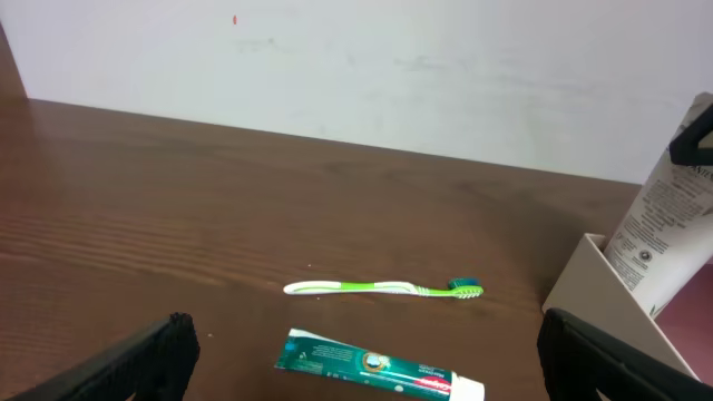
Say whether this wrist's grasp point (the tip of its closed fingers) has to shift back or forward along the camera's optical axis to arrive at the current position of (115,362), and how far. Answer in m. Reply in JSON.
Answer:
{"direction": "back", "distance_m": 0.029}

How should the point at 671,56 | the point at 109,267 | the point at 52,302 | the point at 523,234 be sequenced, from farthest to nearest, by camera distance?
1. the point at 671,56
2. the point at 523,234
3. the point at 109,267
4. the point at 52,302

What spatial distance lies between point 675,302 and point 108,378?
49.7 centimetres

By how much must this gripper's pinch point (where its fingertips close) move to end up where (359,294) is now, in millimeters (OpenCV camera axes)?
(1, 51, 235)

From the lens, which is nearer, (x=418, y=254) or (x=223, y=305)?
(x=223, y=305)

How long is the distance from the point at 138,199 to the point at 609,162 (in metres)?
0.710

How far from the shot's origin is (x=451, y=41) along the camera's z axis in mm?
521

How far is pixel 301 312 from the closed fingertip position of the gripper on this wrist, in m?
0.222

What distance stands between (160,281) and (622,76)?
2.167ft

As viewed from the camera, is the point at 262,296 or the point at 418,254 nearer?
the point at 262,296

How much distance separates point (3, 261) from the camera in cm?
30.5

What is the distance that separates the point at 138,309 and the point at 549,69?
0.594 m

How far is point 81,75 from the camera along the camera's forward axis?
0.567 m

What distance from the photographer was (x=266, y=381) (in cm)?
24.9

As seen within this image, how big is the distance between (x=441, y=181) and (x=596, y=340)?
1.577 ft

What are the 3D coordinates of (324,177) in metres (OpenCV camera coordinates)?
(-0.049, -0.033, 0.503)

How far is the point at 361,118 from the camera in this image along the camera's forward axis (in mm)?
588

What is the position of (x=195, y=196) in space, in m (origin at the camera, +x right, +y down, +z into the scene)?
(-0.194, -0.006, 0.425)

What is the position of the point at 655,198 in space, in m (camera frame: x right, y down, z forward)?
(0.202, -0.002, 0.245)

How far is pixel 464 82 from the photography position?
1.808 ft

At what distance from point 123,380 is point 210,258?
291 mm

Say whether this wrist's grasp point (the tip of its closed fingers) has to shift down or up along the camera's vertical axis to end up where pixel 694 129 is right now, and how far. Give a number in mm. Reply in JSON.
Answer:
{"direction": "up", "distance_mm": 76}

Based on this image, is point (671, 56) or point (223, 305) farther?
point (671, 56)

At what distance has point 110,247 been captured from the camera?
0.335m

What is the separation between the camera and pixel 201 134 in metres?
0.566

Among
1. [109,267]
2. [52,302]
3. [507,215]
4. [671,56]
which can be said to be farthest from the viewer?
[671,56]

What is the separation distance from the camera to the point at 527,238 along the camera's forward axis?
0.445m
